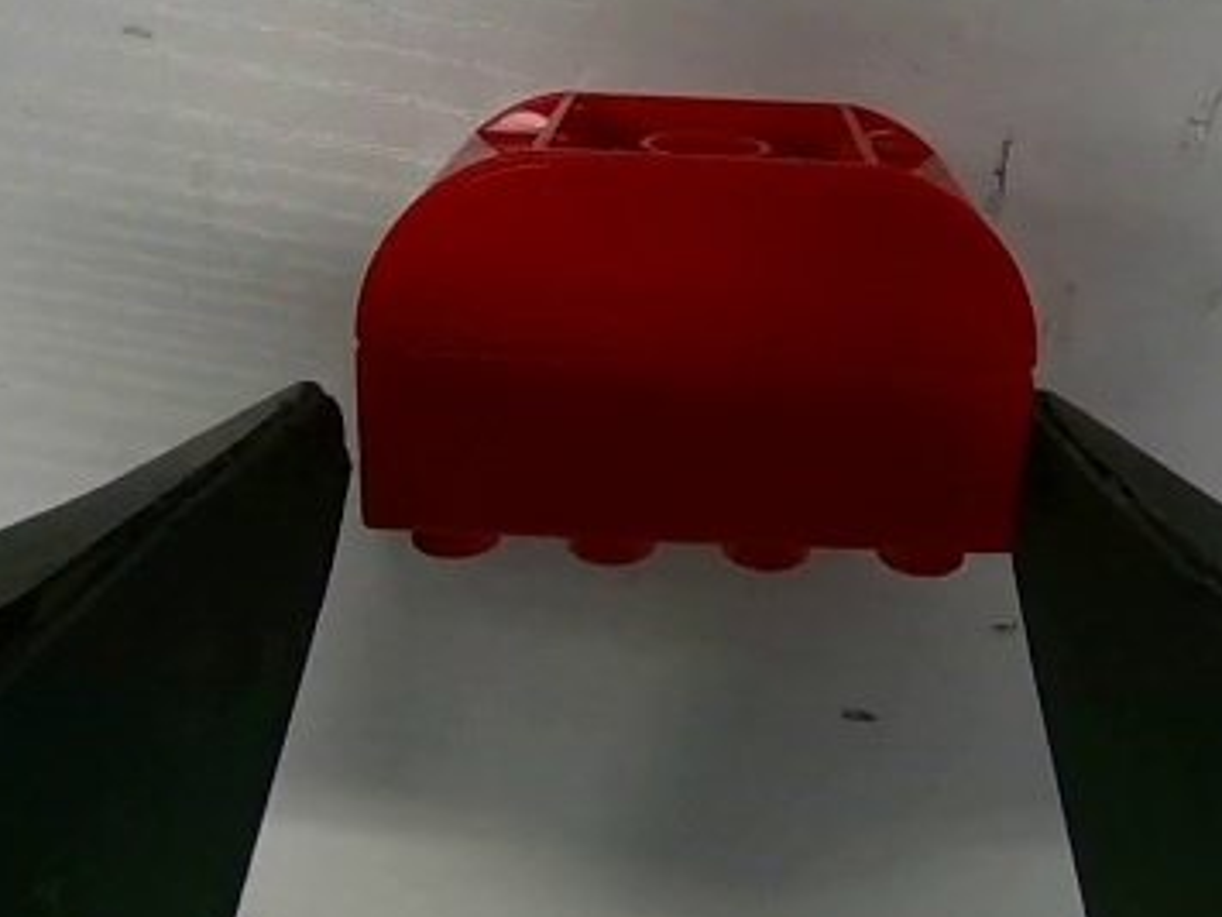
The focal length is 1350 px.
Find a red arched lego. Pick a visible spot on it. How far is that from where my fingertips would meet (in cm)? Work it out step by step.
Where the fingertips would meet: at (671, 420), depth: about 14.9 cm
Red arched lego: at (664, 317), depth: about 12.2 cm
Ahead = object depth - fingertip depth = 12.2 - 14.9 = -2.7 cm
Right of the fingertips: about 0.0 cm
Down from the fingertips: about -1.2 cm
Total distance = sqrt(ahead^2 + right^2 + down^2) = sqrt((-2.7)^2 + 0.0^2 + (-1.2)^2) = 3.0 cm
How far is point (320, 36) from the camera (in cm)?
14.7
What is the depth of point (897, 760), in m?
0.17
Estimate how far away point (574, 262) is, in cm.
12.1
